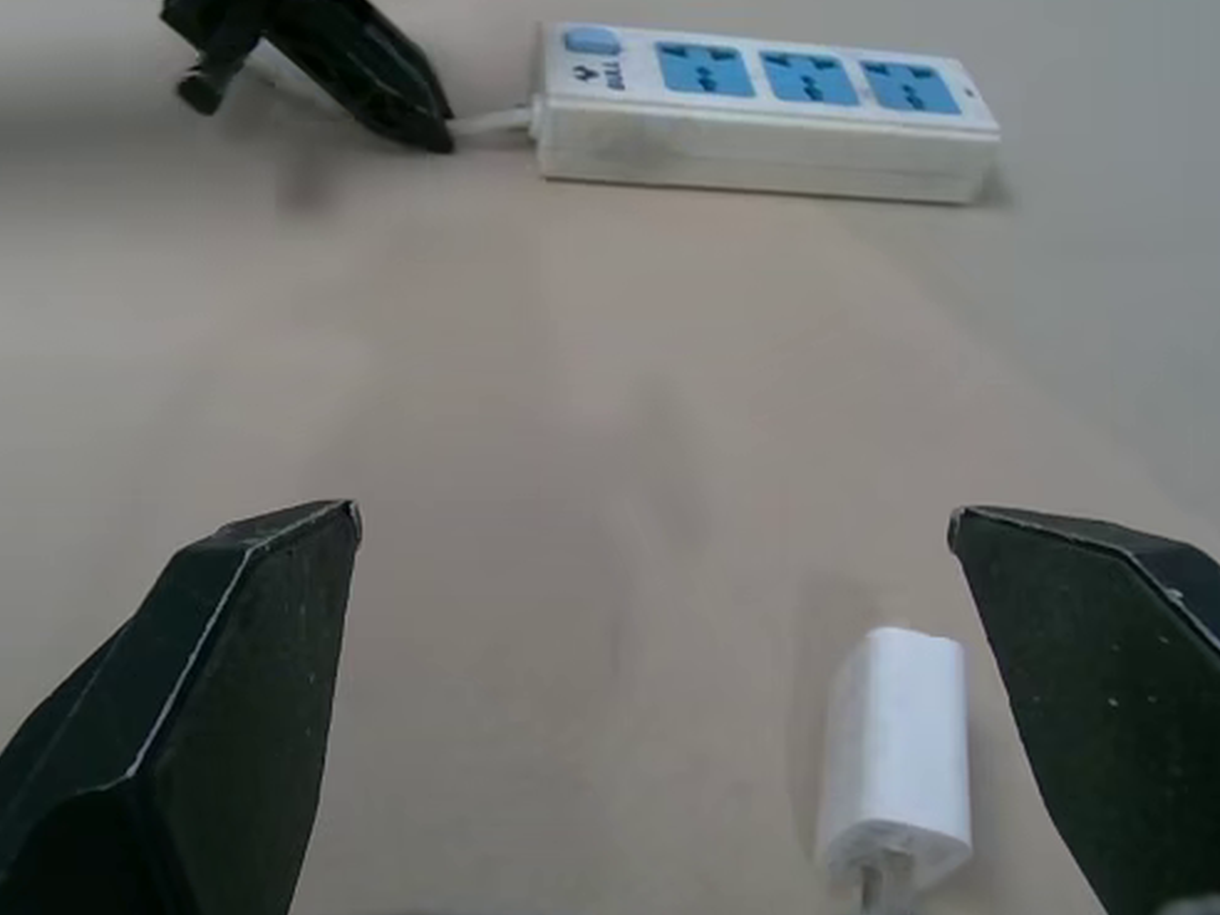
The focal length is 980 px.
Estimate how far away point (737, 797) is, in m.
0.22
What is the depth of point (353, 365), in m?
0.28
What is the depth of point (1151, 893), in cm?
7.1
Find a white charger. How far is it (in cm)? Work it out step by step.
Pixel: (896, 782)
Edge pixels: (892, 628), (892, 911)
Size in pixels = 911 − 628 = 283 px
Actual size ≈ 5.8 cm
Distance = focal length × actual size ÷ size in pixels = 980 × 5.8 ÷ 283 = 20.1 cm
